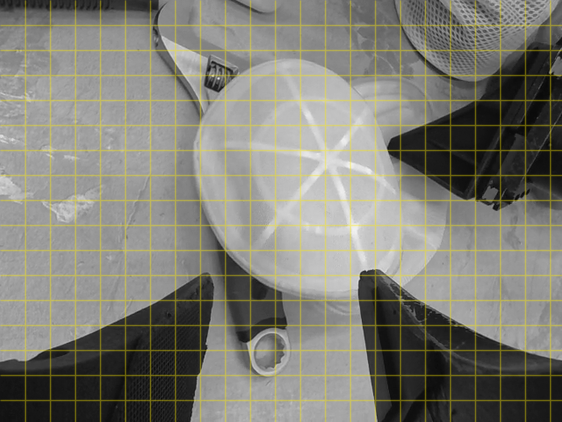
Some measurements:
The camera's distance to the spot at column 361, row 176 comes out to 23cm.
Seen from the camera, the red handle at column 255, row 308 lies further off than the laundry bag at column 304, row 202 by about 3cm.
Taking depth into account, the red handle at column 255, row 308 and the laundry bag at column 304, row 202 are 8cm apart.
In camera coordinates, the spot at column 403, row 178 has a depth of 29cm.
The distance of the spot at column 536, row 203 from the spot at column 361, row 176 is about 35cm.
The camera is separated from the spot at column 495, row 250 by 39cm.
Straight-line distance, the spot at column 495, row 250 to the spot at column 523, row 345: 11cm.
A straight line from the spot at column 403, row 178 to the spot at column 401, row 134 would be 4cm long.
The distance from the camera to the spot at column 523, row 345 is 38cm.
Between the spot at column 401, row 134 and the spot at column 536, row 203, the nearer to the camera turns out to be the spot at column 401, row 134.
